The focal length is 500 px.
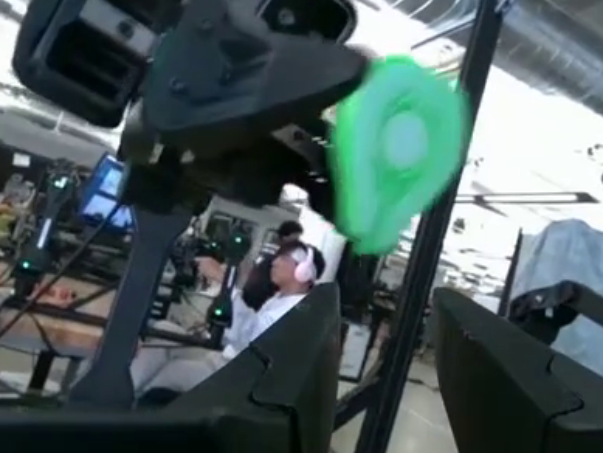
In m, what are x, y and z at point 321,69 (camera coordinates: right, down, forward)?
(0.006, -0.048, 0.152)

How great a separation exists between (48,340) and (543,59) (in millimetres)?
2871

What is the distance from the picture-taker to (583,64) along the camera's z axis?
2854mm

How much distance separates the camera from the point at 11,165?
4978mm

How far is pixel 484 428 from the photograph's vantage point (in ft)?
0.25

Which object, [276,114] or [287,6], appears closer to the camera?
[276,114]

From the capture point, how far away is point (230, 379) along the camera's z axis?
66 mm

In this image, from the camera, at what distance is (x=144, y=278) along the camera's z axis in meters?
0.54

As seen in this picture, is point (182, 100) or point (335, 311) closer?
point (335, 311)

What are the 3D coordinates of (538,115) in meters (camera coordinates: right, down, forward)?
(1.609, -0.752, 3.281)

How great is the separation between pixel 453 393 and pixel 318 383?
0.03m

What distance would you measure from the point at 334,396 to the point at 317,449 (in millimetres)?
18

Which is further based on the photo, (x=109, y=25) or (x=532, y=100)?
(x=532, y=100)

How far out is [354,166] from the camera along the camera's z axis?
0.476 feet

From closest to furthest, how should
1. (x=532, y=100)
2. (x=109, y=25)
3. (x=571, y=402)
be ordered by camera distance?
(x=571, y=402), (x=109, y=25), (x=532, y=100)

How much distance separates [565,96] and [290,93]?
136.66 inches

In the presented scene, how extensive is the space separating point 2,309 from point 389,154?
1591 mm

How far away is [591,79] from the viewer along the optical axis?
2.92 meters

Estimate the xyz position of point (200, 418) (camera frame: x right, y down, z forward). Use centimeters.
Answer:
(-0.7, 1.3, 3.6)

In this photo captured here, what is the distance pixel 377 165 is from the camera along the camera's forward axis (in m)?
0.15

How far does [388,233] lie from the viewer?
0.502ft

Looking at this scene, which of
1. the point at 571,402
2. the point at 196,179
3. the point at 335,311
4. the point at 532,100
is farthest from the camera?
the point at 532,100
